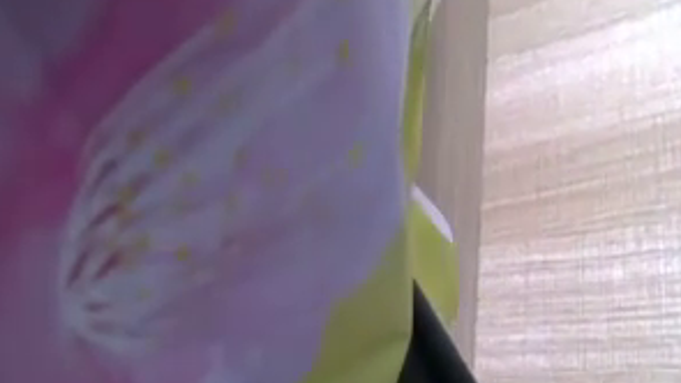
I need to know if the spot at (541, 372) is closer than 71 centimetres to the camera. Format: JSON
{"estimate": true}
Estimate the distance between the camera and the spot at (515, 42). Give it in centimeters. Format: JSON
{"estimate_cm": 49.4}
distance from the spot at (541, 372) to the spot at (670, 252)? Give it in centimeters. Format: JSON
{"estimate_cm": 8.4}
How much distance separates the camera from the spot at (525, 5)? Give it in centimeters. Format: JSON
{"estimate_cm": 50.1}
